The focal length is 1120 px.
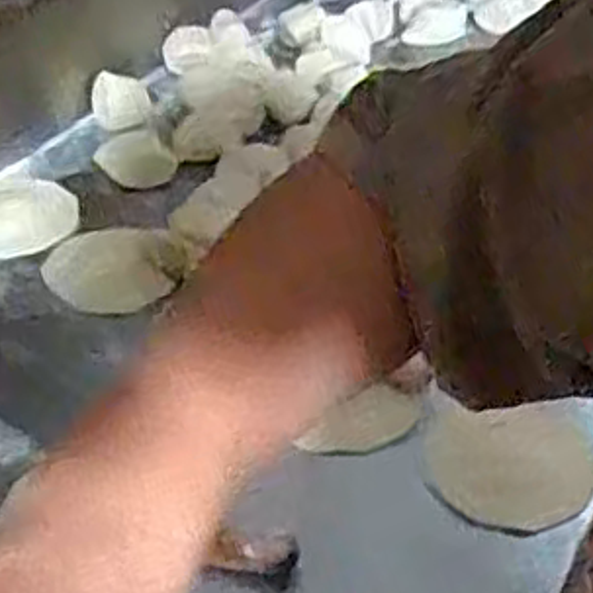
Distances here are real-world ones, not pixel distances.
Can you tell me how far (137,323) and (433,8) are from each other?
1.976 ft

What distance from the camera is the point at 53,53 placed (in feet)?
3.58

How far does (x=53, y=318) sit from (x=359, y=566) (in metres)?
0.35

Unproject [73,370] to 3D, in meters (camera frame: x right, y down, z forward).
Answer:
(-0.175, 0.059, 0.870)

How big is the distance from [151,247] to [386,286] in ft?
2.01

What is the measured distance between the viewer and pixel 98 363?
2.873 ft

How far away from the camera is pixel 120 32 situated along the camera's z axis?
116.0cm

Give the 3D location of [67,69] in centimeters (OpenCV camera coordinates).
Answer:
(-22.9, -22.6, 111.5)

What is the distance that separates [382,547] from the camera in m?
0.71

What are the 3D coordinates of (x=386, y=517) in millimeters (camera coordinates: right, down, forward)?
(58, 144, 724)

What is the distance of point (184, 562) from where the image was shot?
0.29m

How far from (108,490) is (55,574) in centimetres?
3.6

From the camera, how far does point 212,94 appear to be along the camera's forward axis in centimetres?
114.1

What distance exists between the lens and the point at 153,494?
0.30 meters

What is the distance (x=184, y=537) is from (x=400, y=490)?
1.488 ft

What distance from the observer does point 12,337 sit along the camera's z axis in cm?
88.8

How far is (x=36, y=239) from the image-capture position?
3.276ft
